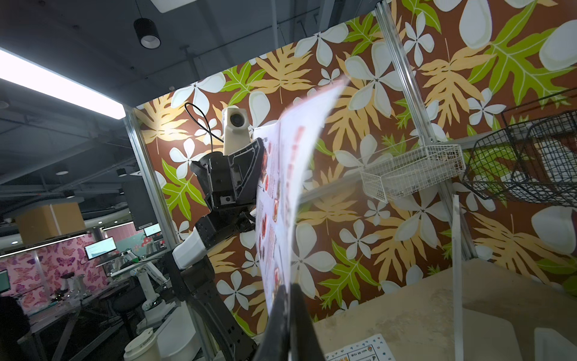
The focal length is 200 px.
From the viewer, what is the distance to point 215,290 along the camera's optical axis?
532 millimetres

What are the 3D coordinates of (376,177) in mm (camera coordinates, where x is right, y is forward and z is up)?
(301, 686, 6)

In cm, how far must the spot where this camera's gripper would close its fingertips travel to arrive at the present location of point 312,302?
79.6

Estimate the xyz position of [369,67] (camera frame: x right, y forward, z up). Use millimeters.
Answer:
(314, 776, 401)

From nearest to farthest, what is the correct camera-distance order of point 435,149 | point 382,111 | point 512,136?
point 512,136 < point 435,149 < point 382,111

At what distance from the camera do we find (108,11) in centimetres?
226.3

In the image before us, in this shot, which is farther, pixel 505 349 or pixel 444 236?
pixel 444 236

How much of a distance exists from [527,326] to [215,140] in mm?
978

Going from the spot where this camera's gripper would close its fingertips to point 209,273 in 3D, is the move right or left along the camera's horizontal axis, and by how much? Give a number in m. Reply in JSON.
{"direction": "left", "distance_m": 0.214}

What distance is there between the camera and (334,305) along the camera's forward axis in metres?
0.784

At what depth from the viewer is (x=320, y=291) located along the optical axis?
30.81 inches

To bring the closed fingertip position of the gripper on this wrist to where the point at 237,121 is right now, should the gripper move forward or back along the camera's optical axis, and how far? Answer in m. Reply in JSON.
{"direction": "forward", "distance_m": 0.217}

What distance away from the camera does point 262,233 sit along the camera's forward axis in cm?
17.6

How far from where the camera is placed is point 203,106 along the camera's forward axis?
767mm

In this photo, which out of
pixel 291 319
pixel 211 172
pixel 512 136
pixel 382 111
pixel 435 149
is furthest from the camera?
pixel 382 111

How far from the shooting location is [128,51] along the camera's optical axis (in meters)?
2.752

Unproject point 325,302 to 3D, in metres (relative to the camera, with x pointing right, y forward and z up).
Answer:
(0.147, 0.783, -0.442)

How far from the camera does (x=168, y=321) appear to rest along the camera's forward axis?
961 mm

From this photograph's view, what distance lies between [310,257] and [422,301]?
370 millimetres

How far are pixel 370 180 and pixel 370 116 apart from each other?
0.237 m

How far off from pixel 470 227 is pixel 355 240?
408mm

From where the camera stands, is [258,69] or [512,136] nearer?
[512,136]

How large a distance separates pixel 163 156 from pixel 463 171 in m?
1.023

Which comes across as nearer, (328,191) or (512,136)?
(512,136)

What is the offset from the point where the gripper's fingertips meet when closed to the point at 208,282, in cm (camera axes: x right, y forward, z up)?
(-21.0, 44.1, -20.3)

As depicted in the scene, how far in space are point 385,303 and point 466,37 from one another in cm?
75.8

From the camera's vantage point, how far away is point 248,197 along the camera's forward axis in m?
0.267
